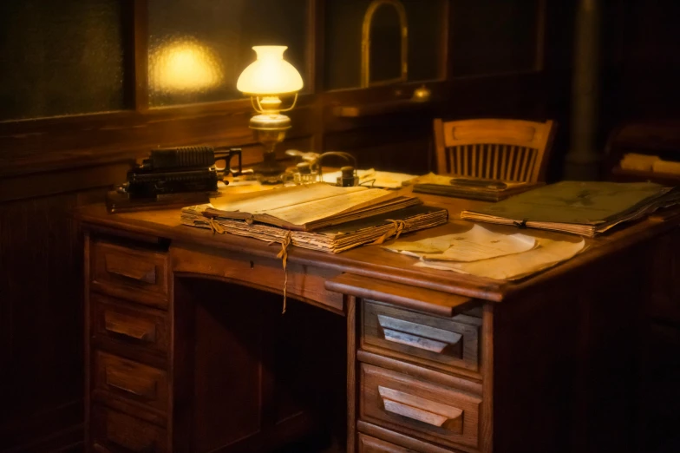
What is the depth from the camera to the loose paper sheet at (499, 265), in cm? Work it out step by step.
Edges: (429, 267), (583, 239)
True size parallel to the image plane: about 33.2 cm
Size in pixels = sqrt((583 - 429)^2 + (267 - 239)^2) = 157 px
Focal length: about 920 px
Distance from the camera = focal length * true size / size in pixels = 920 * 33.2 / 157 = 194.5 cm
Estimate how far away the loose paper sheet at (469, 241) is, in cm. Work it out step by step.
Edges: (384, 247), (536, 240)
True size parallel to the image plane: about 34.7 cm
Size in pixels = sqrt((536 - 384)^2 + (247 - 240)^2) = 152 px
Distance from the camera = focal length * true size / size in pixels = 920 * 34.7 / 152 = 210.0 cm
